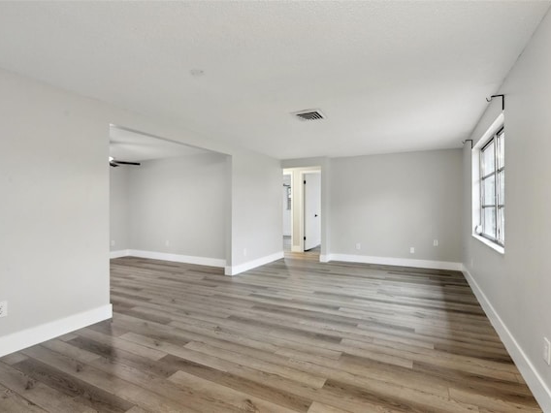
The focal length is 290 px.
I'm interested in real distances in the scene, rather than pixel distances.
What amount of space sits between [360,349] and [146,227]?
600cm

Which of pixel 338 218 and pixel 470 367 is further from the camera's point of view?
pixel 338 218

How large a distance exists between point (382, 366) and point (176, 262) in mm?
5278

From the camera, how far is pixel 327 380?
6.55 ft

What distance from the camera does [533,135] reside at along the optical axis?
71.1 inches

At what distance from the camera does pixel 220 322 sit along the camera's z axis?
121 inches

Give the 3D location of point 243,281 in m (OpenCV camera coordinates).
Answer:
(-0.51, 1.24, 4.74)

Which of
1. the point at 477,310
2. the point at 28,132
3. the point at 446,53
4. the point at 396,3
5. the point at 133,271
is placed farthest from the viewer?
the point at 133,271

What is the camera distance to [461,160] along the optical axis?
209 inches

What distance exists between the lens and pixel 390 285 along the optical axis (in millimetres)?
4364

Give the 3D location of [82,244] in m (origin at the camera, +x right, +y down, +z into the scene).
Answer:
(-1.95, 0.39, 2.97)

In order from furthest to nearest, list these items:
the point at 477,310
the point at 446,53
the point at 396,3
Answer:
1. the point at 477,310
2. the point at 446,53
3. the point at 396,3

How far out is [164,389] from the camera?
6.39 feet

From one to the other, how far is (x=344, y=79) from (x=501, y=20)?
111 centimetres

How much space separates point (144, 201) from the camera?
277 inches

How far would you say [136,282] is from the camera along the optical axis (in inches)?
187

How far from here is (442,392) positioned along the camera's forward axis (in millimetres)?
1834

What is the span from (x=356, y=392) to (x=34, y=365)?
95.8 inches

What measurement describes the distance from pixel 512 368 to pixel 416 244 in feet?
12.6

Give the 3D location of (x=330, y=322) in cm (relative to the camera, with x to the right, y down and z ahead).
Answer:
(58, 123, 302)

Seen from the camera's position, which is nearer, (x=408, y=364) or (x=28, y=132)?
(x=408, y=364)

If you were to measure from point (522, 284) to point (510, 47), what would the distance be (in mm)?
1688

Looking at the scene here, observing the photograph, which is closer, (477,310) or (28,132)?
(28,132)
